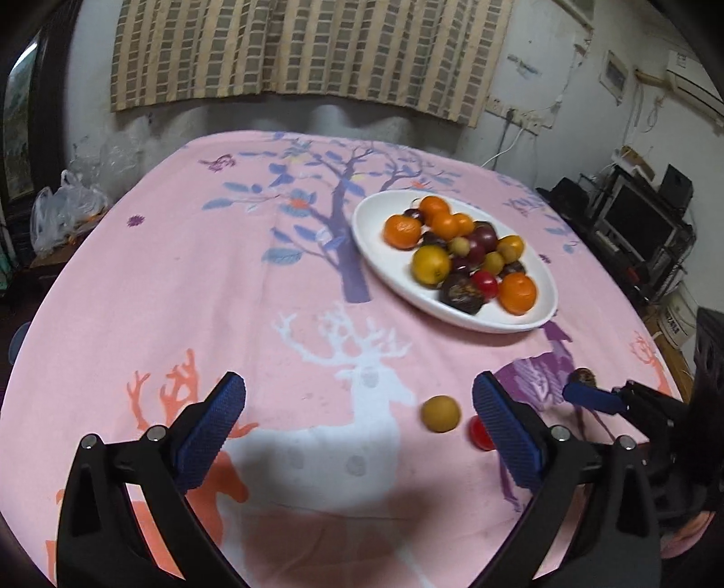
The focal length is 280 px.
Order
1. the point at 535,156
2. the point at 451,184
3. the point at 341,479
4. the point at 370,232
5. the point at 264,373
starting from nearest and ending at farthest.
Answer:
the point at 341,479, the point at 264,373, the point at 370,232, the point at 451,184, the point at 535,156

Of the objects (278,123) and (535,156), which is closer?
(278,123)

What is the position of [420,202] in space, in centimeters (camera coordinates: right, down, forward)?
(8.3, -12.9, 35.5)

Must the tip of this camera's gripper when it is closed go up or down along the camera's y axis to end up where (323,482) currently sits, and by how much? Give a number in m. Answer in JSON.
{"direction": "down", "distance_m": 0.073}

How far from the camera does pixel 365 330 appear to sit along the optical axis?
22.4 centimetres

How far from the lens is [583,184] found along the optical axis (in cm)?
103.3

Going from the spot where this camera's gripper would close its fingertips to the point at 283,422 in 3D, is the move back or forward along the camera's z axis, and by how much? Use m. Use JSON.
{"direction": "forward", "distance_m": 0.027}

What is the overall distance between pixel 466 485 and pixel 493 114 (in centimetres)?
128.7

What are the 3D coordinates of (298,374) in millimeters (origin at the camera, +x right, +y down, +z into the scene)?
(-41, 53, 185)

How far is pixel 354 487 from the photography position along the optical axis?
13.8 centimetres

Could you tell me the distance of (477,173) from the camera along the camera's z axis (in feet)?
2.036

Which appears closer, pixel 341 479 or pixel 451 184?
pixel 341 479

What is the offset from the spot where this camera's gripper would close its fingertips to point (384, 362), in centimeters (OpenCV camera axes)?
(2.0, 1.3, 7.6)

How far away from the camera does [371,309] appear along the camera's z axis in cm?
24.0

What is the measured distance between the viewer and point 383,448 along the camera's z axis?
159 mm

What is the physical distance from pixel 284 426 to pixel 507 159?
1.370 metres

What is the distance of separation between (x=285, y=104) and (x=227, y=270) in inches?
35.20

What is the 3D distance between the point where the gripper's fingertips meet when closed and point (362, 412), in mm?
61

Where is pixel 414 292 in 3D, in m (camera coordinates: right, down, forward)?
(0.044, -0.004, 0.214)

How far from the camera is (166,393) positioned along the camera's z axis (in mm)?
146

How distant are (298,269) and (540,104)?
137.5 cm

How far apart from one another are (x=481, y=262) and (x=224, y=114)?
1020 millimetres

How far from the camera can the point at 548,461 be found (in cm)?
5.6

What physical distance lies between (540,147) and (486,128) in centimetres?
33.7

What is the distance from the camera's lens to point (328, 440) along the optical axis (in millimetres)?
157

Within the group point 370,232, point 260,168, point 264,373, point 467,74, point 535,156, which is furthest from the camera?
point 535,156
